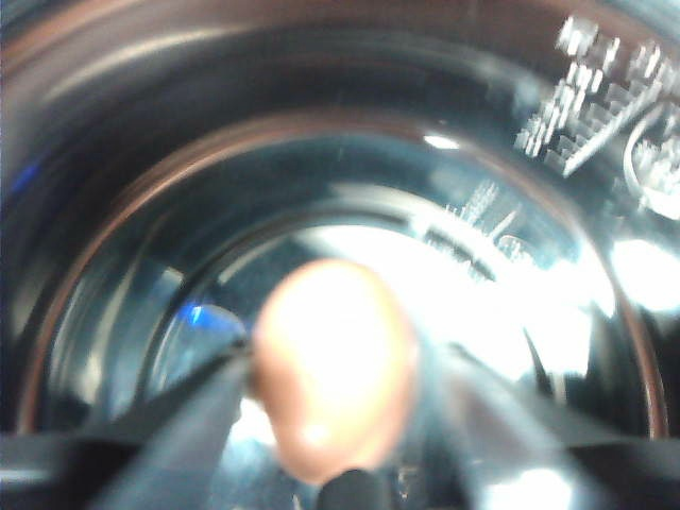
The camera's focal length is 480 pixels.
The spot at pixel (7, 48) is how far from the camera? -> approx. 10.9 centimetres
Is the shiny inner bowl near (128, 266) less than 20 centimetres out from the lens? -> yes
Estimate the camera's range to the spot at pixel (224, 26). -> approx. 13.4 centimetres
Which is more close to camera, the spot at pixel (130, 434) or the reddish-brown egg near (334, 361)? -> the spot at pixel (130, 434)
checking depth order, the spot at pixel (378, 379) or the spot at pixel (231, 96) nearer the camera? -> the spot at pixel (378, 379)
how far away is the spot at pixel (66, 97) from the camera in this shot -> approx. 12.8 centimetres
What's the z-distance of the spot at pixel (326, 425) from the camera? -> approx. 11.8 centimetres
